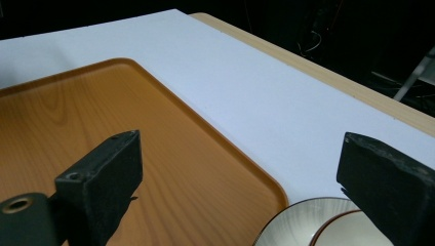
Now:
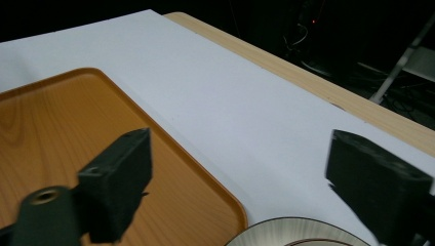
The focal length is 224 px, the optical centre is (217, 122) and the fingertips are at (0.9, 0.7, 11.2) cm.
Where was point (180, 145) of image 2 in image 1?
[216, 130]
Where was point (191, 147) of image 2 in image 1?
[225, 133]
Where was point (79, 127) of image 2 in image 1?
[118, 111]
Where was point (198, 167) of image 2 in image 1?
[236, 151]
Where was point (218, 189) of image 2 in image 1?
[256, 171]
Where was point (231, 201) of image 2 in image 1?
[270, 183]
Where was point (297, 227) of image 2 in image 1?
[338, 205]
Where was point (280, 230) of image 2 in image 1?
[322, 208]
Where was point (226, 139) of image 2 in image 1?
[258, 128]
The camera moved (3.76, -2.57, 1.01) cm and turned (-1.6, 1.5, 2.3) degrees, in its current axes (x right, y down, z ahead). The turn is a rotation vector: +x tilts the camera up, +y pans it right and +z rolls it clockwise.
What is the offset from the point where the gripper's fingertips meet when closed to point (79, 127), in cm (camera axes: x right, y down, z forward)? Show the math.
Same point in image 1: (118, 111)
Lens distortion: small
With the camera's turn undone = (118, 111) rotated by (1.6, -1.5, -2.3) degrees = (110, 109)
Shift in x = 110 − 79 = 31 px
Pixels from centre = 110 − 217 = -107 px
Depth = (focal length × move right − pixels from centre × move ahead) / shift = (224 × 3.76 − (-107) × 1.01) / 31 = (842.24 − (-108.07)) / 31 = 950.31 / 31 = 30.7 cm
Right of the camera = (x − centre x) × depth / focal length = (79 − 217) × 30.7 / 224 = -18.9 cm
Down from the camera = (y − centre y) × depth / focal length = (127 − 122) × 30.7 / 224 = 0.7 cm
Offset = (right, down, depth) − fingertips = (-18.9, 0.7, 30.7) − (0.9, 0.7, 11.2) = (-19.8, 0.0, 19.5) cm
Would the fingertips close on that exact spot? no
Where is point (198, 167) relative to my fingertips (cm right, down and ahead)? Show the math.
Same point in image 1: (236, 151)
Lens distortion: small
With the camera's turn undone = (236, 151) rotated by (1.6, -1.5, -2.3) degrees = (231, 144)
Shift in x = 231 − 198 = 33 px
Pixels from centre = 231 − 217 = 14 px
Depth = (focal length × move right − pixels from centre × move ahead) / shift = (224 × 3.76 − 14 × 1.01) / 33 = (842.24 − 14.14) / 33 = 828.1 / 33 = 25.1 cm
Right of the camera = (x − centre x) × depth / focal length = (198 − 217) × 25.1 / 224 = -2.1 cm
Down from the camera = (y − centre y) × depth / focal length = (167 − 122) × 25.1 / 224 = 5.0 cm
Offset = (right, down, depth) − fingertips = (-2.1, 5.0, 25.1) − (0.9, 0.7, 11.2) = (-3.0, 4.3, 13.9) cm
Would the fingertips close on that exact spot? no
